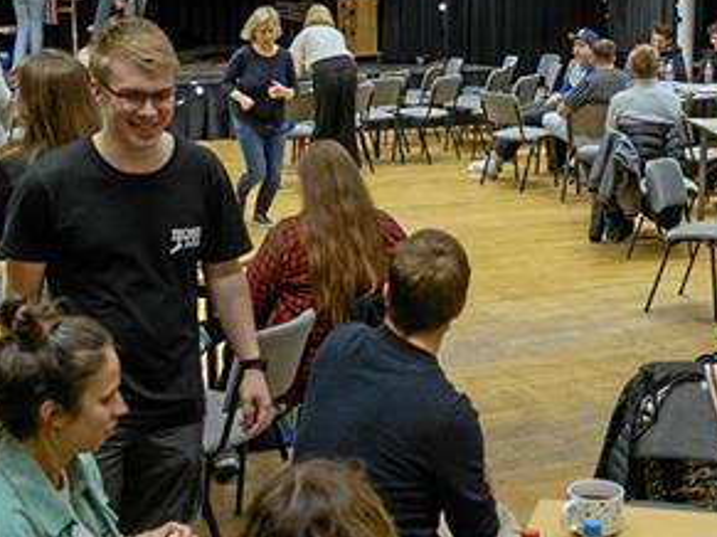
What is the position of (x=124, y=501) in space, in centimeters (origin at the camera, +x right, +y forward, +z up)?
(-53, 338, -53)

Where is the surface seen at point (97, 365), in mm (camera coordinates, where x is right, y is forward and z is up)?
(-433, 2492, -164)

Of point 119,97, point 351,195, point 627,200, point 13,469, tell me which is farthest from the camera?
point 627,200

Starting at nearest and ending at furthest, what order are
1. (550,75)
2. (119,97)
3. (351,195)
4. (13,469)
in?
(13,469) < (119,97) < (351,195) < (550,75)

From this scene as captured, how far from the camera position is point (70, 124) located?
428 centimetres

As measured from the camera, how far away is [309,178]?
4377mm

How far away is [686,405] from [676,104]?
569 centimetres

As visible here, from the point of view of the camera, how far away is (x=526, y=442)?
216 inches

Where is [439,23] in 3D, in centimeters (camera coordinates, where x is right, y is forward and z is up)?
(98, 1731, 293)

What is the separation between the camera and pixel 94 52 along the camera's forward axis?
10.9ft

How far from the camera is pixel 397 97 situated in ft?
40.5

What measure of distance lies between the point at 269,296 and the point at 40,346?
6.76 feet

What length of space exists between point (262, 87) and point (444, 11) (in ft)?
28.1

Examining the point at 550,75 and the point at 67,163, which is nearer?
the point at 67,163

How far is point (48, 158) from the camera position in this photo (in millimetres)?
3289

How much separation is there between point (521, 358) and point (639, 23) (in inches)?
375

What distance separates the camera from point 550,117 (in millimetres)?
10915

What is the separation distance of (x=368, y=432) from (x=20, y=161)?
6.72 ft

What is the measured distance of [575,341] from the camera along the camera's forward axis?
22.6 feet

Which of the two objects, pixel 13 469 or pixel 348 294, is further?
pixel 348 294

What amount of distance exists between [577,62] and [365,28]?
5671 millimetres

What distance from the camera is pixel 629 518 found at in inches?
113

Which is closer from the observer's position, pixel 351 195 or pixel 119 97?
pixel 119 97
